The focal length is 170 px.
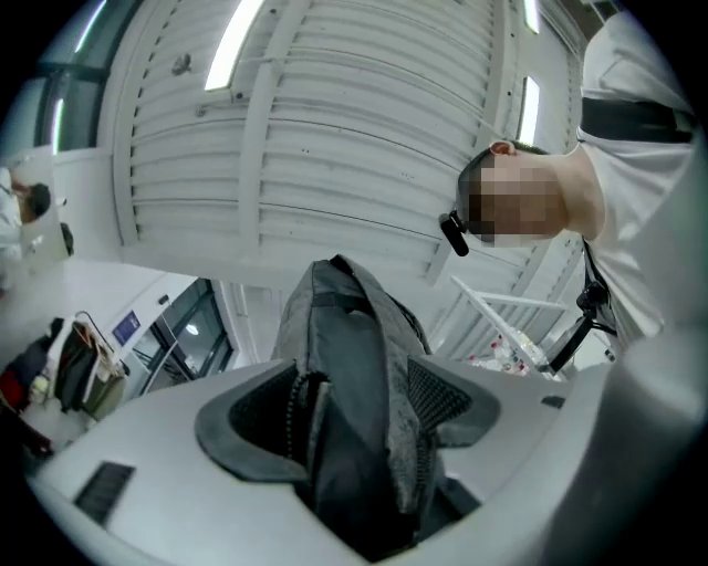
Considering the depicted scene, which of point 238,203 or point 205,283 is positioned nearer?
point 238,203

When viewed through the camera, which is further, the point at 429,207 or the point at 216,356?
the point at 216,356

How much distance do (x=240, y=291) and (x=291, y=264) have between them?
237.9 cm

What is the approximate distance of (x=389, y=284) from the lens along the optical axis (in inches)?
81.03

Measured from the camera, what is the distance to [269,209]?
1.431 metres

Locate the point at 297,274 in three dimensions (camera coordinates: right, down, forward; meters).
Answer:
(-0.606, -0.079, 1.760)

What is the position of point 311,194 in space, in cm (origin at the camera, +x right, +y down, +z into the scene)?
(-38.1, -81.5, 141.2)

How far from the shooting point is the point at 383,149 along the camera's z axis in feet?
4.107

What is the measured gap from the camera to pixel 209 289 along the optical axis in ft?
11.404

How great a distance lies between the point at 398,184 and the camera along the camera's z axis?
4.715 ft

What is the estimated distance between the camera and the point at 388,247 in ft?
5.871

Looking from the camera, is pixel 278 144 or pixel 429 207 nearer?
pixel 278 144

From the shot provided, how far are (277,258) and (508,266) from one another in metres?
3.422

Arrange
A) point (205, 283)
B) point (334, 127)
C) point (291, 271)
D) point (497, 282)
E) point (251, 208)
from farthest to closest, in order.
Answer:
point (205, 283) > point (497, 282) > point (291, 271) > point (251, 208) > point (334, 127)

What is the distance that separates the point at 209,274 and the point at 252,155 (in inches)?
53.69

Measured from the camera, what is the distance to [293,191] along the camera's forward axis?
1379 millimetres

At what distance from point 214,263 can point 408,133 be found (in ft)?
7.747

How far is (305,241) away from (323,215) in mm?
328

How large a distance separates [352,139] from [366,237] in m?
0.935

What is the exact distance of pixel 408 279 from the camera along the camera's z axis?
6.704 ft

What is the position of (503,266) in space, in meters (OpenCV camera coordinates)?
(2.451, -0.244, 2.153)

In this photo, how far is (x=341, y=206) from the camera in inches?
59.18

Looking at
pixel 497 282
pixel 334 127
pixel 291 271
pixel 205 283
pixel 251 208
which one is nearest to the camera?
pixel 334 127
